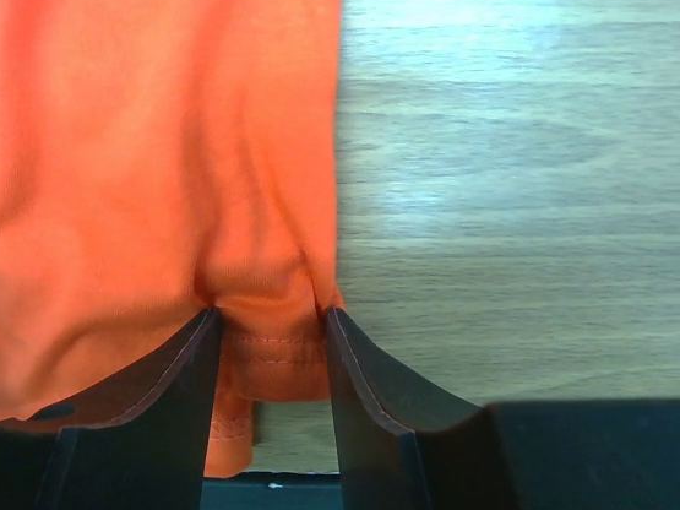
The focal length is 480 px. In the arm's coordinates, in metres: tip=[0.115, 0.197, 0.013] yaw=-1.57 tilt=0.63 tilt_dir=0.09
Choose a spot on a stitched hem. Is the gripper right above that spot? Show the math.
Stitched hem: at (264, 342)
Spot straight below the gripper: (272, 320)
Gap right in the picture: about -0.003 m
Gap up in the picture: about -0.009 m
Picture right, in the arm's axes = (cos(yaw), sin(yaw)) = (cos(-1.57), sin(-1.57)) = (0.001, -1.000)
Picture up, in the arm's axes = (-sin(yaw), cos(yaw)) = (1.000, 0.001)
Move = gap right * picture right + gap up * picture up = -0.003 * (0.001, -1.000) + (-0.009) * (1.000, 0.001) = (-0.009, 0.003) m
Target = tip + move = (0.115, 0.197) + (-0.009, 0.003) = (0.106, 0.200) m
Length of the move = sqrt((-0.009)^2 + 0.003^2) = 0.009 m
Lined up (within 0.02 m)? 0.009 < 0.02, so yes
